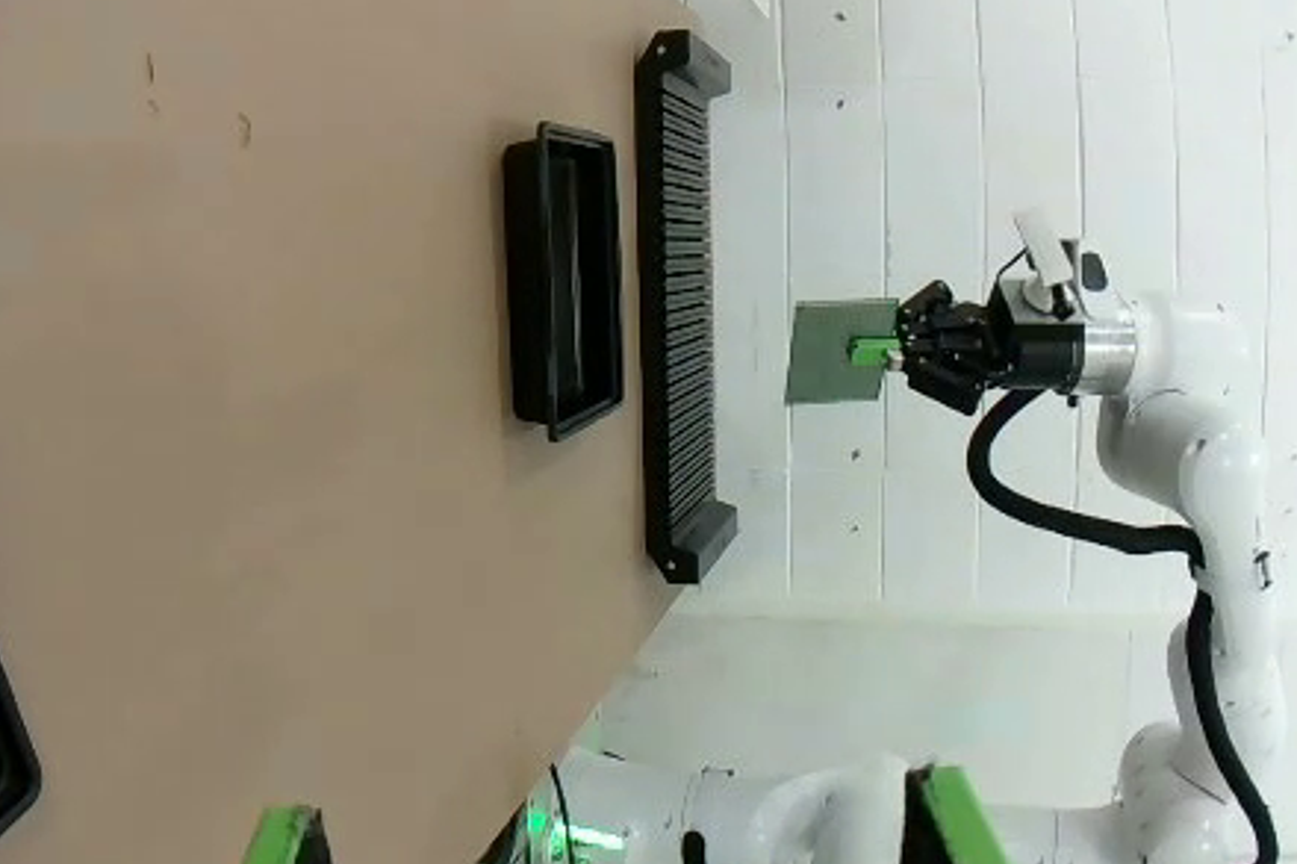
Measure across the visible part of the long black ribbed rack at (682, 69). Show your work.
Actual size ≈ 47.2 cm
Edge pixels: (682, 30), (689, 582)
Size in pixels = sqrt((689 - 682)^2 + (582 - 30)^2) = 552 px
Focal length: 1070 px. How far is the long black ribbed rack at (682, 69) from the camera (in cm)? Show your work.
Depth = focal length * actual size / size in pixels = 1070 * 47.2 / 552 = 91.5 cm
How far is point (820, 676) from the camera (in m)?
2.145
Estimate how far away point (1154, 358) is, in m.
0.794
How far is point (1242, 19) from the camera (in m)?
1.711
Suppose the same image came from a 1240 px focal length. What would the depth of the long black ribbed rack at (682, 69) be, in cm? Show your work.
Depth = focal length * actual size / size in pixels = 1240 * 47.2 / 552 = 106.0 cm
